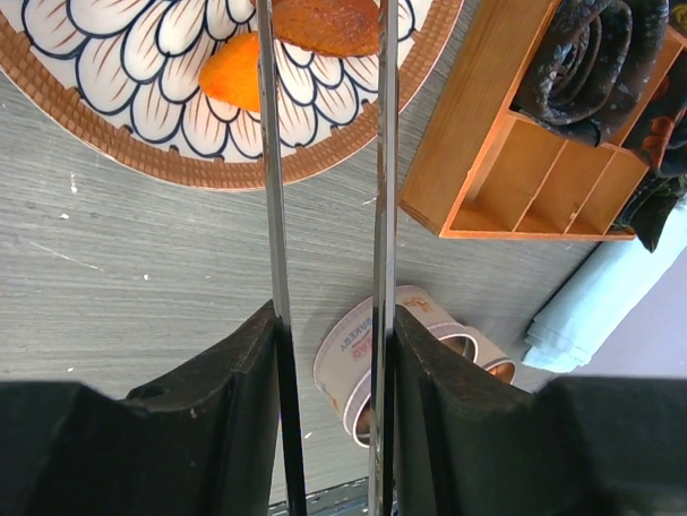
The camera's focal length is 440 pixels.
Q1. How far off is pixel (582, 332) from whoever took this picture, in centimetres? Return JSON.
A1. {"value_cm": 62.0}

Q2. what depth is pixel (78, 461) at
Report lengths in centimetres. Return JSON.
A2. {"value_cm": 3.7}

Q3. I want to know how far pixel (209, 412) is from the camera. Report lengths in centimetres. Return JSON.
A3. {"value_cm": 6.2}

